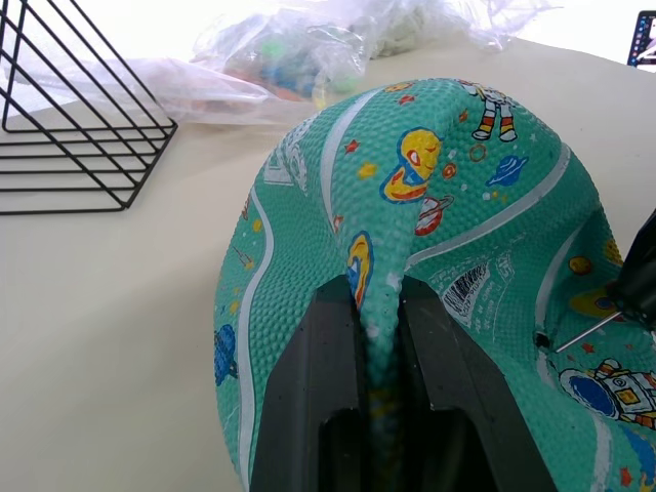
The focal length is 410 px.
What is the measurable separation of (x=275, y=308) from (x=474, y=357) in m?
0.064

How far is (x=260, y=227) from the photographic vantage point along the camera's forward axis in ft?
0.477

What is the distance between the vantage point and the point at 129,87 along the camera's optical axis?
45.7 cm

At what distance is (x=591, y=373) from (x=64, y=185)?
16.13 inches

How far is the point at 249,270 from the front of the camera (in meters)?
0.139

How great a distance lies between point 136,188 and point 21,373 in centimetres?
17.3

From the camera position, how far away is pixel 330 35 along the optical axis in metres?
0.535

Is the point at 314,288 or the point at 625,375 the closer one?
the point at 314,288

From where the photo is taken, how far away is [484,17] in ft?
2.061

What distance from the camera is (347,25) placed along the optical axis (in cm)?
57.9

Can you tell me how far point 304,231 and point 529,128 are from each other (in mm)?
75

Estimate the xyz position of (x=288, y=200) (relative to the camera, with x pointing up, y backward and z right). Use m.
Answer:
(0.015, -0.130, -0.013)

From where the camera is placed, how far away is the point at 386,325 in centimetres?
7.1

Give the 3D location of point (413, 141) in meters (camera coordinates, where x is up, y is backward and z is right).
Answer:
(0.022, -0.085, 0.018)

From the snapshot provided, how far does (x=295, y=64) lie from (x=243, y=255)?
0.402m

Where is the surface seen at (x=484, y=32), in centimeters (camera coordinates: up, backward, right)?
(33.6, -61.7, 24.5)

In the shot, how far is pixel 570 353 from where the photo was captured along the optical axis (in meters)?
0.155

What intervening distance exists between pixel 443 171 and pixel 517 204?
1.39 inches

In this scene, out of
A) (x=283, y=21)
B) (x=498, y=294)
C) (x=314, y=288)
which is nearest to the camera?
(x=314, y=288)

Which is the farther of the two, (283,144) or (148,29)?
(148,29)

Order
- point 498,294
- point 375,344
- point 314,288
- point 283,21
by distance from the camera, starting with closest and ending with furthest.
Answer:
point 375,344 → point 314,288 → point 498,294 → point 283,21

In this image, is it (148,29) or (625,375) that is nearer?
(625,375)

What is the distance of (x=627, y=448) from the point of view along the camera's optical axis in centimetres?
10.7
